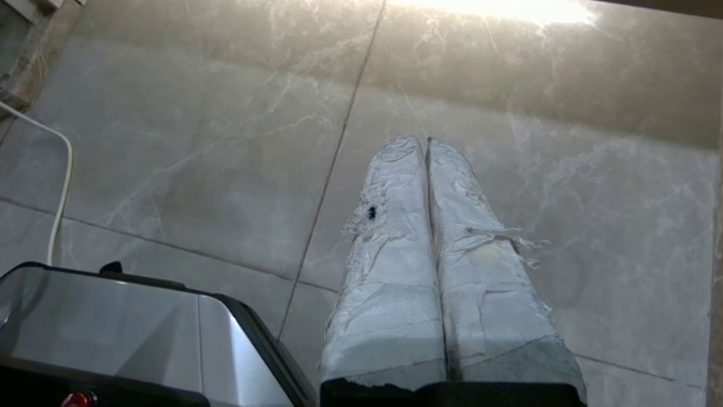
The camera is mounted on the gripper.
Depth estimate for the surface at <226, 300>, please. approximately 0.484 metres
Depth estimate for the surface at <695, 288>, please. approximately 0.624 metres
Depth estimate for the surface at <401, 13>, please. approximately 0.808 metres
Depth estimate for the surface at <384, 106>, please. approximately 0.763 metres
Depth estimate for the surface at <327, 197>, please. approximately 0.731 metres
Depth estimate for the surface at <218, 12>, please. approximately 0.860 metres
